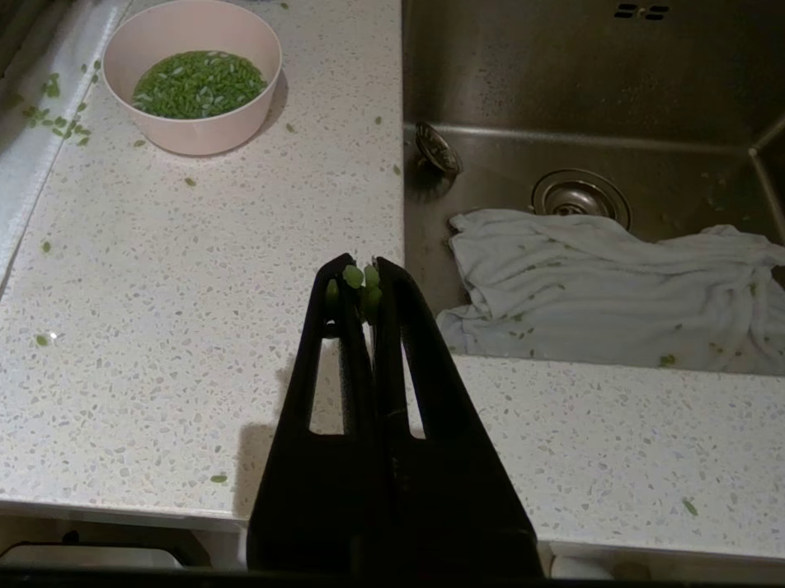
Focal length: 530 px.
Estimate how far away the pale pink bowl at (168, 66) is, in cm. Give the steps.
Real size: about 12.4 cm
Edge pixels: (107, 46), (270, 100)
Size in pixels = sqrt((270 - 107)^2 + (100 - 46)^2) = 172 px
Depth = focal length * real size / size in pixels = 530 * 12.4 / 172 = 38.2 cm
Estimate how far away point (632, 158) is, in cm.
66.9
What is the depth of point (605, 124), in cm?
65.6
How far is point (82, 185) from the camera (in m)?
0.376
